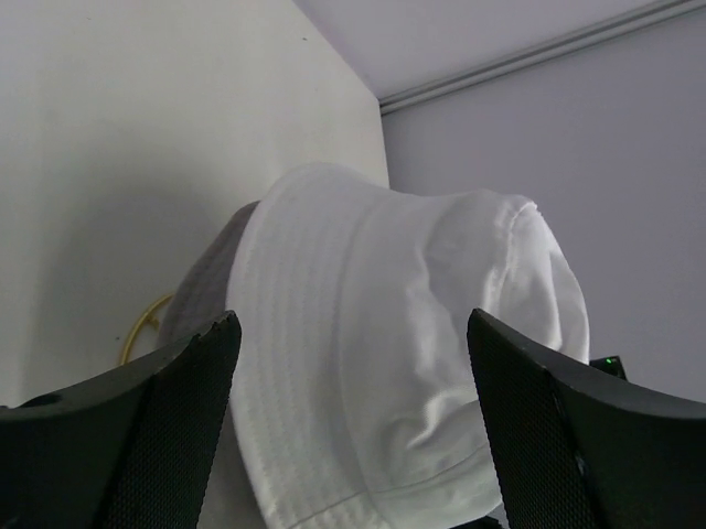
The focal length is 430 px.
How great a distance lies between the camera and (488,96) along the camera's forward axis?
86.3 cm

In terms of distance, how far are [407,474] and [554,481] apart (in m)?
0.122

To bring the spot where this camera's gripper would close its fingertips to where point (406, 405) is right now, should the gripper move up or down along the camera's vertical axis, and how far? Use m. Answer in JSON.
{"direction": "down", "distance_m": 0.043}

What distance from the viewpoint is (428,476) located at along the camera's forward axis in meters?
0.196

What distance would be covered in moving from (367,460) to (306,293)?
8.2cm

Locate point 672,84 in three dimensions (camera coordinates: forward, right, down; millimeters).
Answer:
(731, 541, -315)

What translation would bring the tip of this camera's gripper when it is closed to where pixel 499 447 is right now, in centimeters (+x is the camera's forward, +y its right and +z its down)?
(-3.2, 4.1, 3.2)

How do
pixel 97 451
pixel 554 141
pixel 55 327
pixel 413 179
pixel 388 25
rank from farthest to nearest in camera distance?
1. pixel 413 179
2. pixel 554 141
3. pixel 388 25
4. pixel 55 327
5. pixel 97 451

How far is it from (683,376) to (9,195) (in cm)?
88.4

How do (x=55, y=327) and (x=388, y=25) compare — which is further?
(x=388, y=25)

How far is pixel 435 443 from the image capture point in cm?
19.3

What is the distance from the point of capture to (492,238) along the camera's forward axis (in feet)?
0.690

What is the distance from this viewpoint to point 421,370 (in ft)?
0.629

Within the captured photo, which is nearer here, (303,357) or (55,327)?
(303,357)

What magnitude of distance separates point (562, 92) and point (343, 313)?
0.796 metres

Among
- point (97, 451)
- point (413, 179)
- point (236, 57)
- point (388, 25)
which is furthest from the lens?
point (413, 179)

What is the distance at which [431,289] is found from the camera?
21.1 centimetres

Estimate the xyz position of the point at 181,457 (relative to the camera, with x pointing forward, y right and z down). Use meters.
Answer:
(0.100, -0.041, 0.044)

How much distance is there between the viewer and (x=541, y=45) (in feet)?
2.623

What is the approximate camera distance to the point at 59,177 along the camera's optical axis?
0.266 m

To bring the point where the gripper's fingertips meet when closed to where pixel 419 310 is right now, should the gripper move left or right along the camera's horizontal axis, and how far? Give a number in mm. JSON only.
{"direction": "right", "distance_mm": 32}

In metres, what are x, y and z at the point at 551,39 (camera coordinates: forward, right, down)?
(0.789, 0.359, -0.424)

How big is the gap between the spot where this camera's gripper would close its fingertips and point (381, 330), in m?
0.056

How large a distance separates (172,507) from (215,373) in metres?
0.036

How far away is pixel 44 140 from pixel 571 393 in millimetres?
312

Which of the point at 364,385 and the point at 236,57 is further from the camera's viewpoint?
the point at 236,57

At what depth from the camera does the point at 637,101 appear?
0.752 metres
